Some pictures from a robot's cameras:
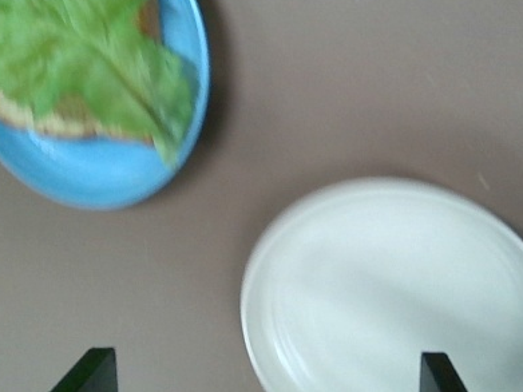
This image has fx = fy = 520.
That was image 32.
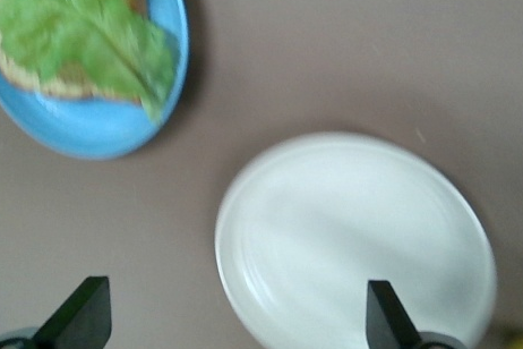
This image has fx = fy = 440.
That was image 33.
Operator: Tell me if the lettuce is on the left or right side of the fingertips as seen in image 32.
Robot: left
